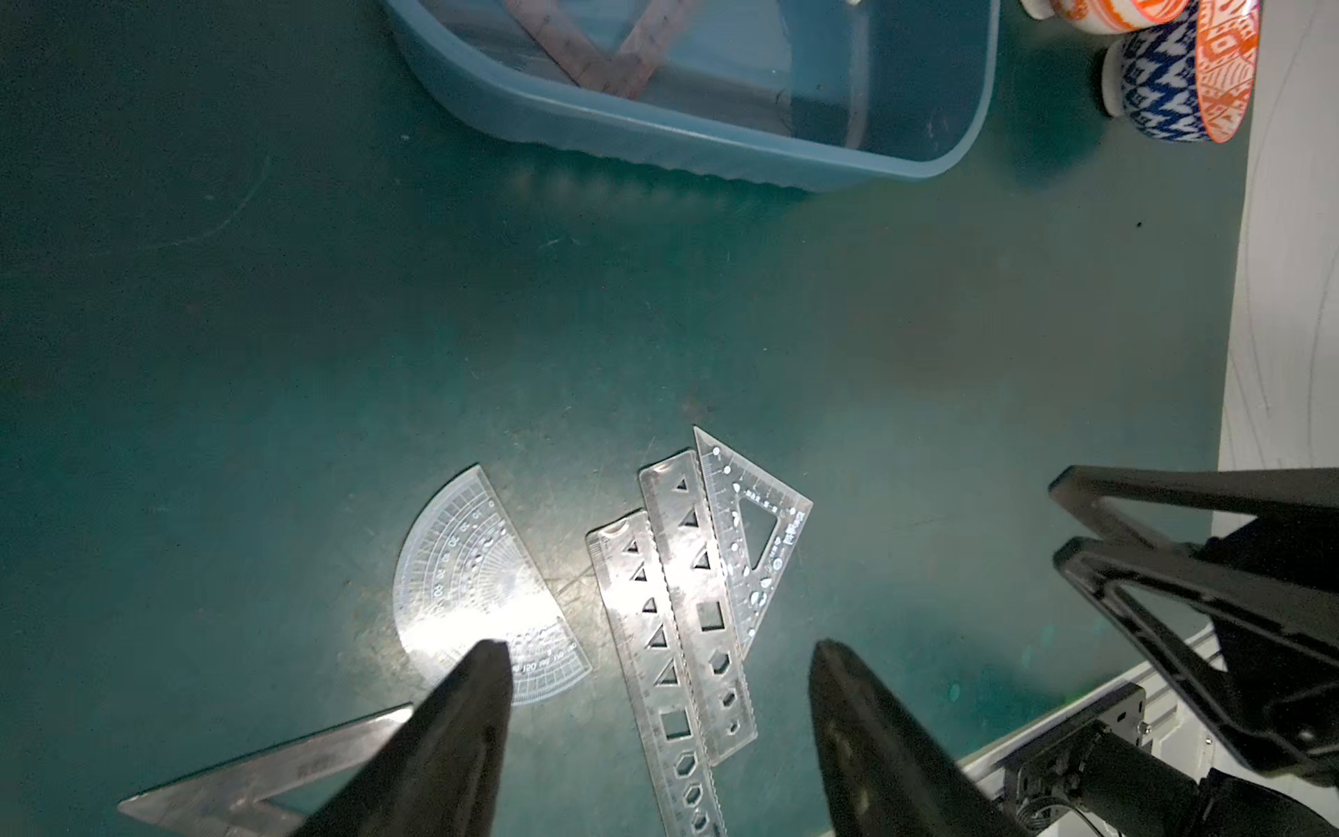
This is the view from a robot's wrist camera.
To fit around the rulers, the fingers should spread thirty millimetres.
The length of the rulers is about one hundred sixty-one millimetres.
